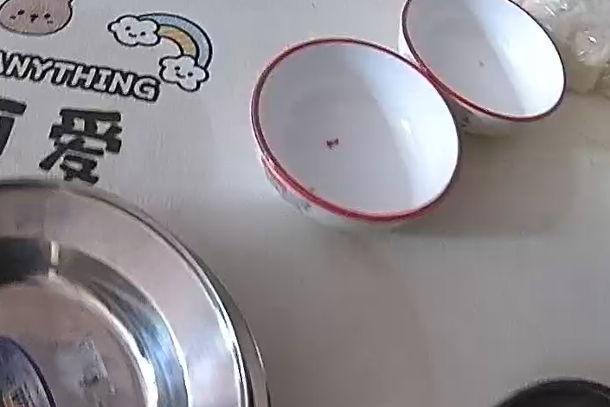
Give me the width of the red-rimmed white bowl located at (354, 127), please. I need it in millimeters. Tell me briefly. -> About 86 millimeters across.
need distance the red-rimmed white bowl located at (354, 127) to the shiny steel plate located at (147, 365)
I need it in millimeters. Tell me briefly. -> Close to 143 millimeters.
